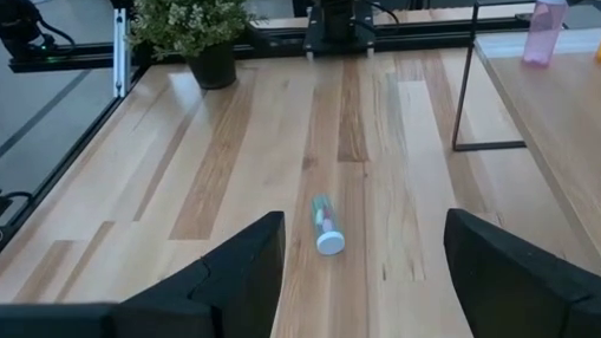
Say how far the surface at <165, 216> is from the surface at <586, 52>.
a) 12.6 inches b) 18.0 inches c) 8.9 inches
b) 18.0 inches
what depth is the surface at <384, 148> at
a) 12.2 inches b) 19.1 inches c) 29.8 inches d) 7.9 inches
b) 19.1 inches
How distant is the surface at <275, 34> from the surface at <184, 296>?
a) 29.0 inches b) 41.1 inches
a) 29.0 inches
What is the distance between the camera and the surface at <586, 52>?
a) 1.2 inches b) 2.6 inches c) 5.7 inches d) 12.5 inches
d) 12.5 inches
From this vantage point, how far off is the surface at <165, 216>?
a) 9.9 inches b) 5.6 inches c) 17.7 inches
c) 17.7 inches
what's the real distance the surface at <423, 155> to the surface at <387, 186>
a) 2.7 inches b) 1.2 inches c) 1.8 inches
a) 2.7 inches
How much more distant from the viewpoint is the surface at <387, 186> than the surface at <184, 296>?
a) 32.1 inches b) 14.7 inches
b) 14.7 inches
